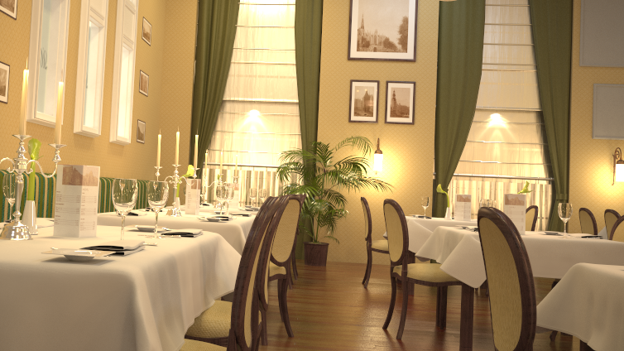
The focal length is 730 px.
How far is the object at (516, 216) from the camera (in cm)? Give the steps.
Edge pixels: (521, 193), (520, 234)
Physical size ≈ 27.9 cm
Size in pixels = √((521 - 520)² + (234 - 193)²) = 41 px
Distance from the camera = focal length × physical size / size in pixels = 730 × 27.9 / 41 = 496.8 cm
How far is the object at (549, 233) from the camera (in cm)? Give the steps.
Edge pixels: (538, 232), (563, 234)
Physical size ≈ 17.6 cm
Size in pixels = √((563 - 538)² + (234 - 232)²) = 25 px
Distance from the camera = focal length × physical size / size in pixels = 730 × 17.6 / 25 = 513.9 cm
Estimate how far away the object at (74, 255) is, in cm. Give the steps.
Edge pixels: (43, 252), (108, 256)
Physical size ≈ 17.7 cm
Size in pixels = √((108 - 43)² + (256 - 252)²) = 65 px
Distance from the camera = focal length × physical size / size in pixels = 730 × 17.7 / 65 = 198.8 cm
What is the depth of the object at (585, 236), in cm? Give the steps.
Edge pixels: (563, 235), (602, 237)
Physical size ≈ 27.0 cm
Size in pixels = √((602 - 563)² + (237 - 235)²) = 39 px
Distance from the camera = focal length × physical size / size in pixels = 730 × 27.0 / 39 = 505.4 cm
